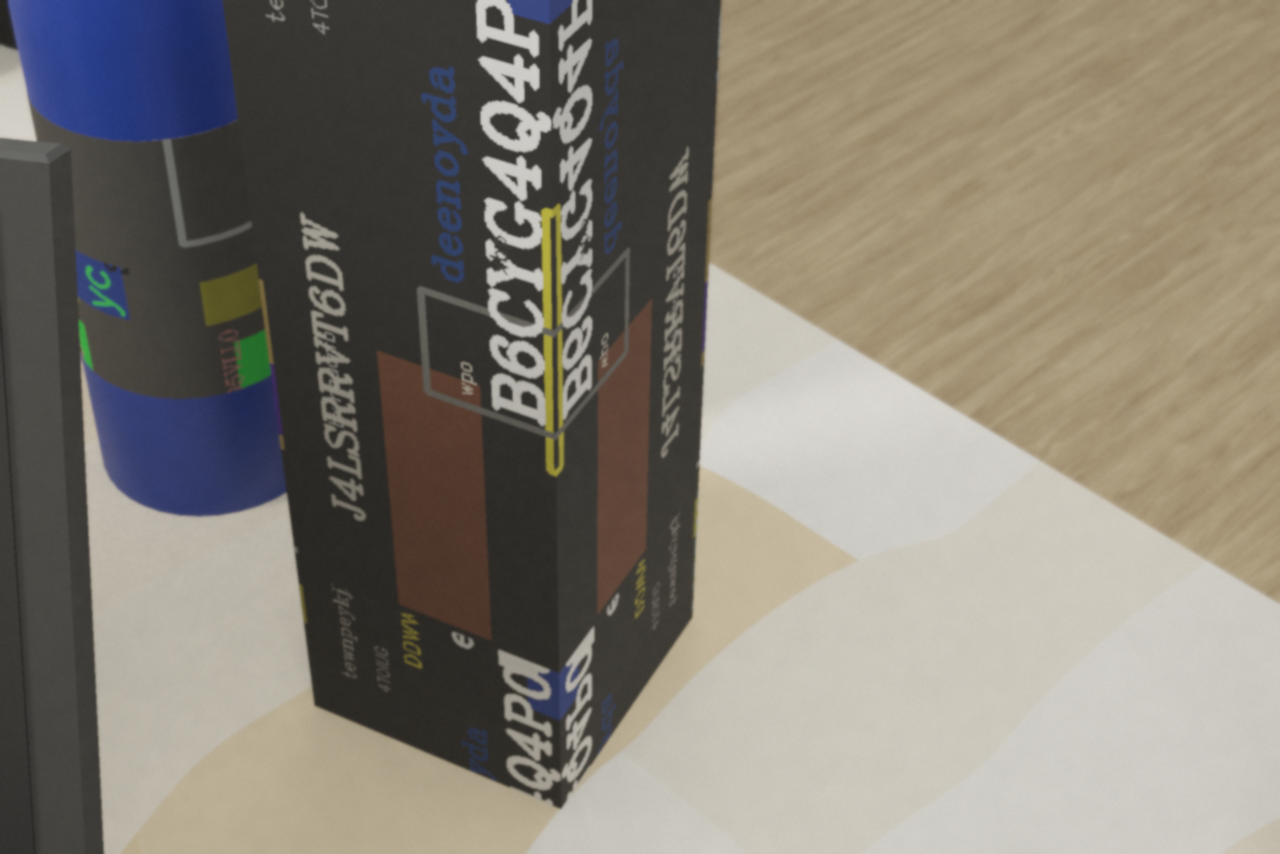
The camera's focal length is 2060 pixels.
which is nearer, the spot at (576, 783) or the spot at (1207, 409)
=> The spot at (576, 783)
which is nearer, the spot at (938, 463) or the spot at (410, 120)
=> The spot at (410, 120)
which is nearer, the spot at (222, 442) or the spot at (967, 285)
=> The spot at (222, 442)
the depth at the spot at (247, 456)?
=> Approximately 527 mm
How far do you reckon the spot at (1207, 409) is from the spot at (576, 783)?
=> Approximately 1499 mm
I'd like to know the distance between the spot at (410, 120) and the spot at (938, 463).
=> Approximately 239 mm
